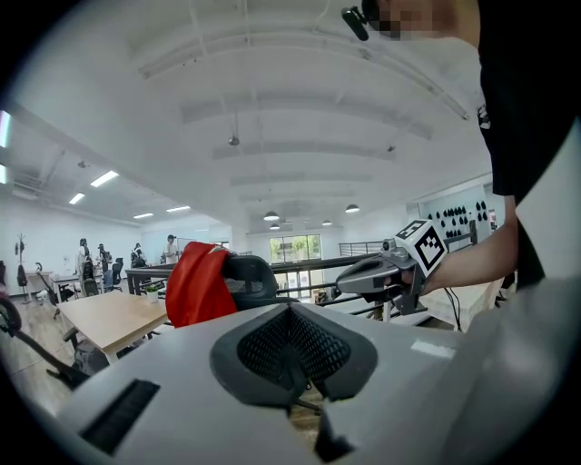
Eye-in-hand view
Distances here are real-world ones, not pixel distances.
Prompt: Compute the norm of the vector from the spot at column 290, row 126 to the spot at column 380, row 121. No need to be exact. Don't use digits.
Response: Seven feet.

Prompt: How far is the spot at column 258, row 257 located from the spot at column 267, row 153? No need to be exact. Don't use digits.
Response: Twelve feet.

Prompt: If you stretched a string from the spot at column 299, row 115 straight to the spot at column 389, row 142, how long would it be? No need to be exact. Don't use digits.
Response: Nine feet.

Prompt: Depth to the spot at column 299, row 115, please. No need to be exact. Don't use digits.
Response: Seven feet.

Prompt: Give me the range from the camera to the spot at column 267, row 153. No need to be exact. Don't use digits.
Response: Eleven feet.

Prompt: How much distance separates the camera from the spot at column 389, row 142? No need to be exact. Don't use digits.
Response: Nine feet.

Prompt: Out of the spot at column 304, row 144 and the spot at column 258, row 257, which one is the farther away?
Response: The spot at column 304, row 144.

